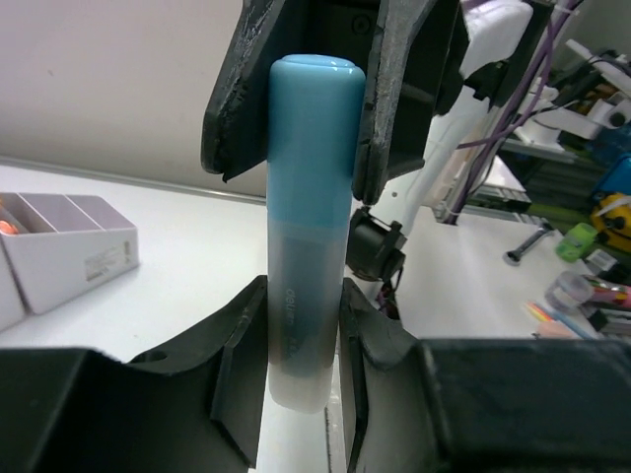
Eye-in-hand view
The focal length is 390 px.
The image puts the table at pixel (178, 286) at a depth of 21.6 inches.
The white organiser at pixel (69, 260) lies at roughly 17.9 inches from the camera.
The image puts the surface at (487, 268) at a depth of 29.5 inches.
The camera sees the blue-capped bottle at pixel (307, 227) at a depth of 4.2 inches.
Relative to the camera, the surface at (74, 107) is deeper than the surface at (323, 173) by 23.0 inches.
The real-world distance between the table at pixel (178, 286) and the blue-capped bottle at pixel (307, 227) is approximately 19.3 inches.
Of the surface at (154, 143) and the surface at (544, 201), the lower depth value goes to the surface at (154, 143).
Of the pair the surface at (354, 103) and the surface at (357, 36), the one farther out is the surface at (357, 36).
